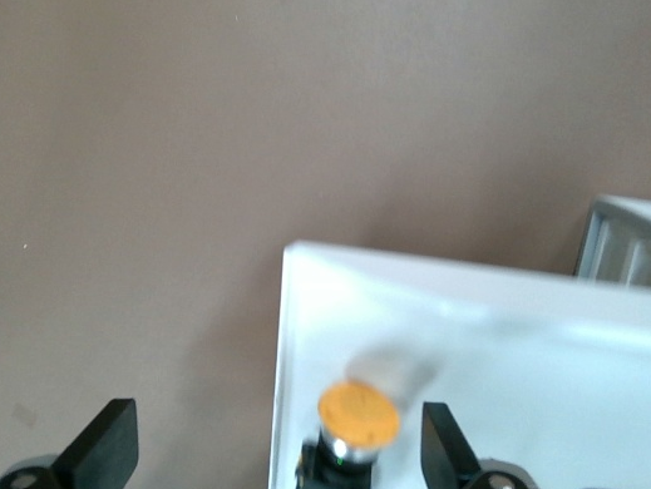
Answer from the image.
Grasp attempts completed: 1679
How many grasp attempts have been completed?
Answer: A total of 1679 grasp attempts have been completed.
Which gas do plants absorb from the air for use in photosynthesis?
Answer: Plants absorb carbon dioxide from the air for photosynthesis.
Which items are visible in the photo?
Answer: The photo shows a white container, an object with a round orange top and a black lower part, part of a grey object at the right edge, two black gripper fingers and a brownish surface.
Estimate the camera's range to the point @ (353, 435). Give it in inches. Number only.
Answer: 8.3
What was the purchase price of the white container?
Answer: The photo does not show what the white container cost.
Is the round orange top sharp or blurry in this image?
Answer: Blurry
